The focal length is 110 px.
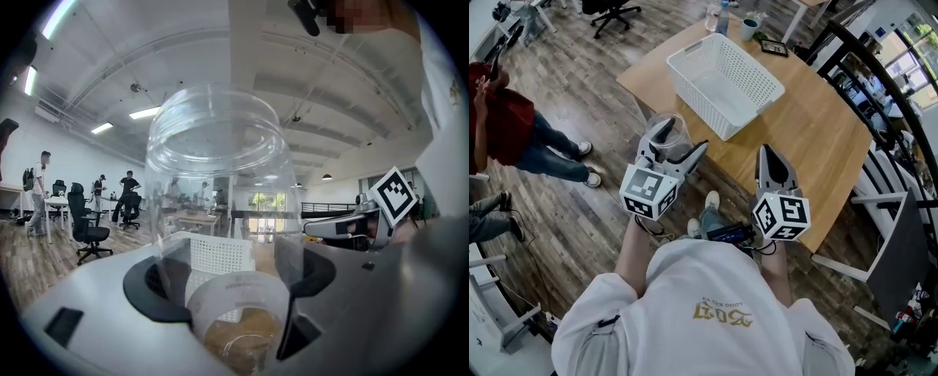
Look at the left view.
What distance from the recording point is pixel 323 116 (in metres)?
2.593

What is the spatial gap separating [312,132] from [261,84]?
265.8 centimetres

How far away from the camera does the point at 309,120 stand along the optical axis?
292.4cm

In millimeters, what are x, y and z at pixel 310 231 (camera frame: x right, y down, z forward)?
(137, 82, 164)

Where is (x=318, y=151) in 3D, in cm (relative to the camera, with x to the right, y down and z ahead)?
(425.6, -169.2, 461.5)

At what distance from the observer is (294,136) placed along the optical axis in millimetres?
3873

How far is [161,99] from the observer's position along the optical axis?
7.072ft

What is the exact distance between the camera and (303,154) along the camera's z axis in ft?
16.509

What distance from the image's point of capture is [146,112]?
66.25 inches

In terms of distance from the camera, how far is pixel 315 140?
385.1 cm

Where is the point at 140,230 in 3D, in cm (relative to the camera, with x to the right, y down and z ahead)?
(-261.7, 128.3, 244.8)

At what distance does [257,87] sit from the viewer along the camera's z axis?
1931 mm

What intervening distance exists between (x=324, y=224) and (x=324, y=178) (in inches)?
246.45

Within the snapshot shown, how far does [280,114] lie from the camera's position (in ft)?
9.507

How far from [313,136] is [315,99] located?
2.100m
